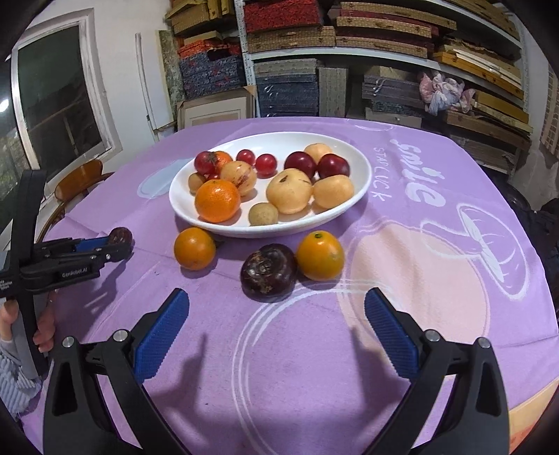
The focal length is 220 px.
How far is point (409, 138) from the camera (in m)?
0.415
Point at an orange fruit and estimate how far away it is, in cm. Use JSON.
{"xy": [218, 198], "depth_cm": 20.2}
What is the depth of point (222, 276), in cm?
18.4
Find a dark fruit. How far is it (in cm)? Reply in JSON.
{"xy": [268, 272], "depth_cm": 15.9}
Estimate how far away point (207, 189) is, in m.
0.205
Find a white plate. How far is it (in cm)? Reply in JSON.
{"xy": [280, 144], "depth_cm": 35.0}
